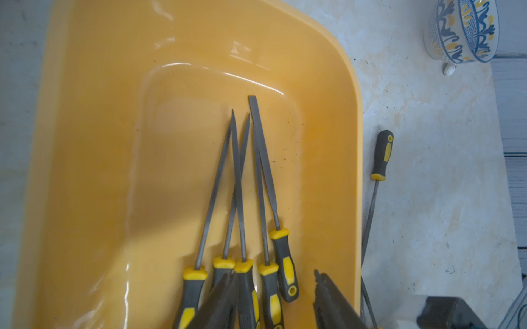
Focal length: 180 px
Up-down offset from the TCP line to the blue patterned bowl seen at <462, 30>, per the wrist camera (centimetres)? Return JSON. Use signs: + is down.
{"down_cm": -13.5}
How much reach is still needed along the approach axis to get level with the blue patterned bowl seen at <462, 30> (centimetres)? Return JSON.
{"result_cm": 22.9}
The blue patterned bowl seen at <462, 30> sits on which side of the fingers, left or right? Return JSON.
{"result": "right"}
